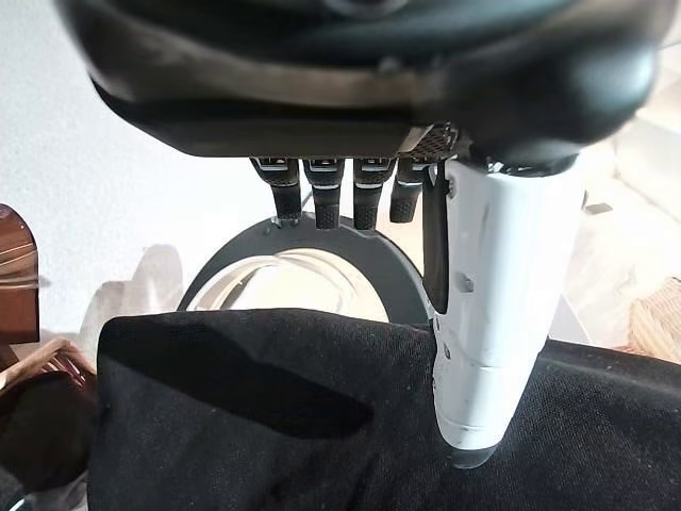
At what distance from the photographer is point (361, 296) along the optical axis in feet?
1.361

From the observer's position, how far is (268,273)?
459 mm

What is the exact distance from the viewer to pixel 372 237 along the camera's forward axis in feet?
1.470

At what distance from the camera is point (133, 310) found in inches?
27.91

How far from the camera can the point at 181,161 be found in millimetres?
881

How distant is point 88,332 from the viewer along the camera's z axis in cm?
62.4

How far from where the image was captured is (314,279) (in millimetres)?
429

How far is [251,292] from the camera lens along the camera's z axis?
486 mm
